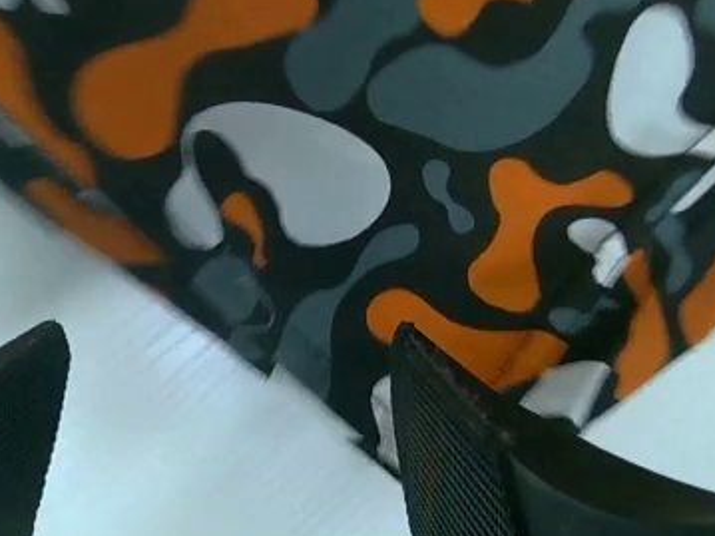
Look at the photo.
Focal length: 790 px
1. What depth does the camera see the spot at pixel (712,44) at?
8.9 inches from the camera.
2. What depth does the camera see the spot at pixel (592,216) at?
9.2 inches from the camera.
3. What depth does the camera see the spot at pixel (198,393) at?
8.2 inches from the camera.
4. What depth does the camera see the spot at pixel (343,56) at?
7.4 inches from the camera.
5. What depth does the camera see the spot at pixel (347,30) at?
7.4 inches from the camera.
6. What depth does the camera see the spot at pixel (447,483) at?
4.1 inches from the camera.
